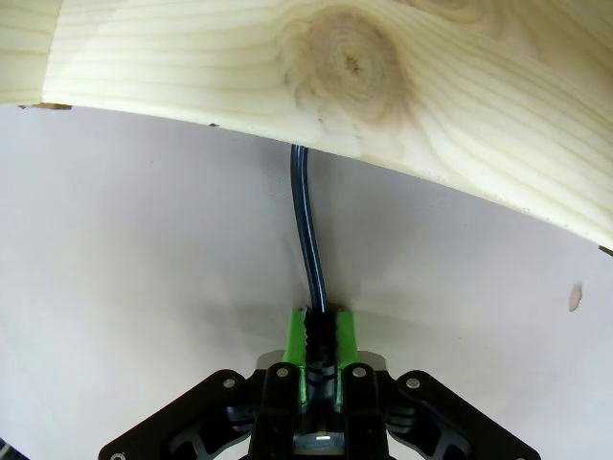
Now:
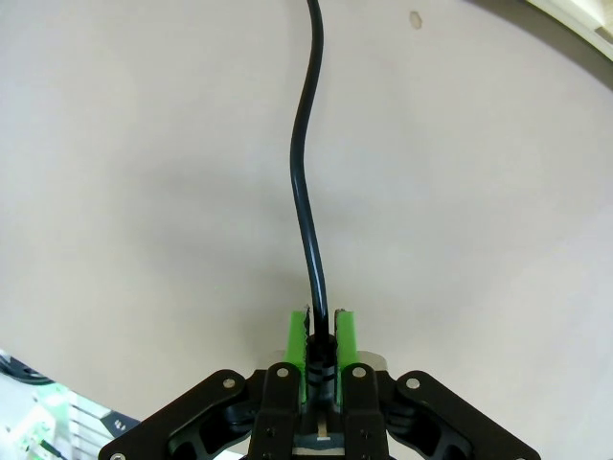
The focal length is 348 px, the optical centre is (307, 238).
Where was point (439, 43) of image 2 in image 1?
[587, 324]
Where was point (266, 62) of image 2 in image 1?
hidden
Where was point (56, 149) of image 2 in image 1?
[124, 414]
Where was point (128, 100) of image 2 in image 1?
hidden
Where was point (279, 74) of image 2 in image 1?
hidden
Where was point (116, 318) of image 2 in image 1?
out of view
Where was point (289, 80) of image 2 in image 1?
hidden
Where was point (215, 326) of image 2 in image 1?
out of view
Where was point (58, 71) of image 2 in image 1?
[84, 332]
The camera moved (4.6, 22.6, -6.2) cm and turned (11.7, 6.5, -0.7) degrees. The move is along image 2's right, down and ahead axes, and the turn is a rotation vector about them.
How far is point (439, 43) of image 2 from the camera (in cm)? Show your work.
Same point in image 1: (587, 324)
Lens distortion: too large to triangulate
Estimated depth ≈ 21.5 cm
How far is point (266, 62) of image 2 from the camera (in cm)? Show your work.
Same point in image 1: hidden, so can't triangulate
Estimated depth ≈ 21.4 cm
